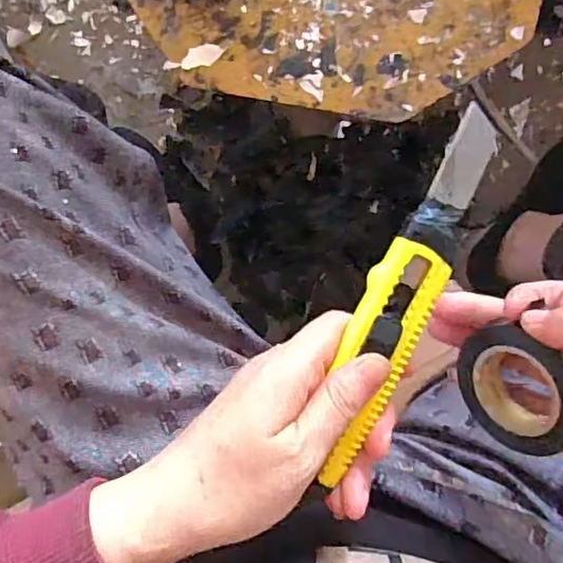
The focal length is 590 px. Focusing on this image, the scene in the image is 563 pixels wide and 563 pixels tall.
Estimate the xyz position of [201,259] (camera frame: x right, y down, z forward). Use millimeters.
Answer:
(-108, -30, 773)

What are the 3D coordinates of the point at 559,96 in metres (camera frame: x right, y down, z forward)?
(0.338, -0.231, 0.745)

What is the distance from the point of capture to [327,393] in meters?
0.26

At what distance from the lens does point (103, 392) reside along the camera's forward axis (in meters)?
0.37

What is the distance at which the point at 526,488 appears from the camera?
381 millimetres

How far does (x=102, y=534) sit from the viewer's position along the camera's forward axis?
0.772 feet

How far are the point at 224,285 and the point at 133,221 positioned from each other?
34.8cm

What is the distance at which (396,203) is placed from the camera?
749 millimetres

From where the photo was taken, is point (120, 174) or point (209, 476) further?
point (120, 174)

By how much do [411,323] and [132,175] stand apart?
10.19 inches

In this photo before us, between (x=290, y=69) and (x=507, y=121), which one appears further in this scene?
(x=507, y=121)

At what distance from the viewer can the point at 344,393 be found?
0.852 feet

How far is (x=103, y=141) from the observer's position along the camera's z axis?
41.4cm

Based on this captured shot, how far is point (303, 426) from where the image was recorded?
9.89 inches

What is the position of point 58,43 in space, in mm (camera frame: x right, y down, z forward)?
(-319, -342, 789)

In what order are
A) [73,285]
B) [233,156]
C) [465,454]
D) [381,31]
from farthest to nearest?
[233,156] > [381,31] > [465,454] > [73,285]

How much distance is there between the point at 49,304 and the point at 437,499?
24.4 cm

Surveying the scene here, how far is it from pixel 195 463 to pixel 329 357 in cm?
7.4

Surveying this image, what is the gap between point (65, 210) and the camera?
0.37 meters

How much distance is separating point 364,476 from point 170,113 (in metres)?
0.62

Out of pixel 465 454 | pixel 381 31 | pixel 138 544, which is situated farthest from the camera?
pixel 381 31

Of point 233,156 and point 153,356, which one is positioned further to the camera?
point 233,156

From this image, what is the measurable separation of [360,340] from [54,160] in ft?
0.75
